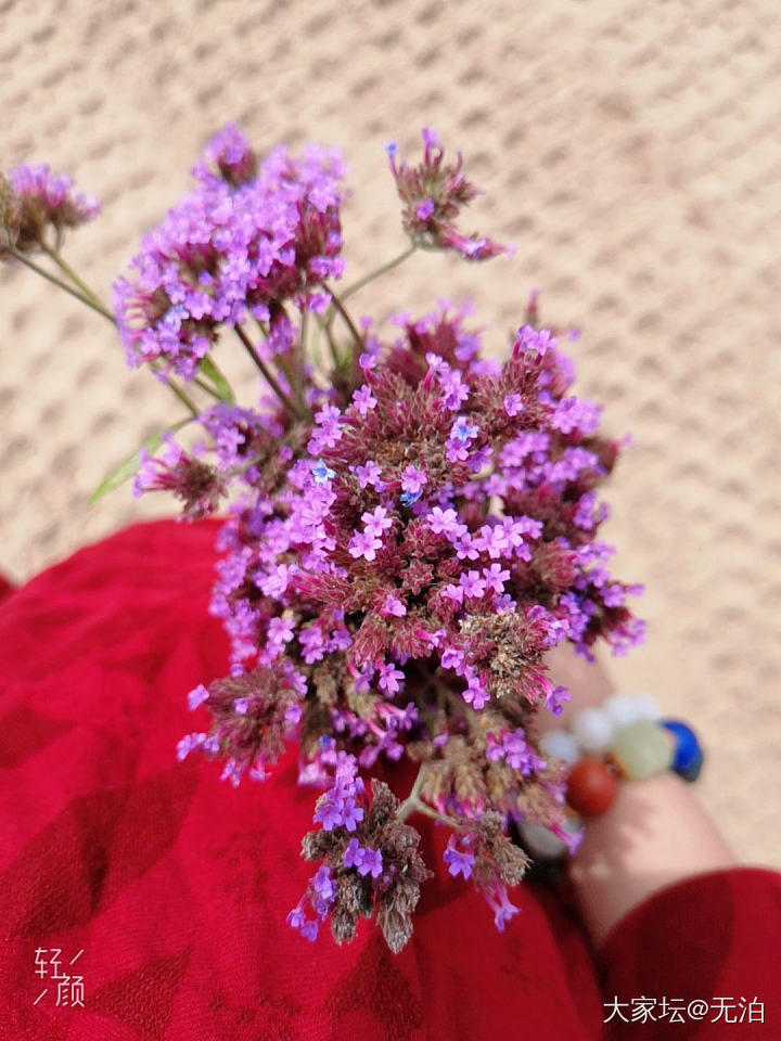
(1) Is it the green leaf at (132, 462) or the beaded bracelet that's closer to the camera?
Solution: green leaf
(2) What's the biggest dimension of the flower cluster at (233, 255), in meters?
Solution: 0.056
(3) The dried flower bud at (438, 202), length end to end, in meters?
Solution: 0.028
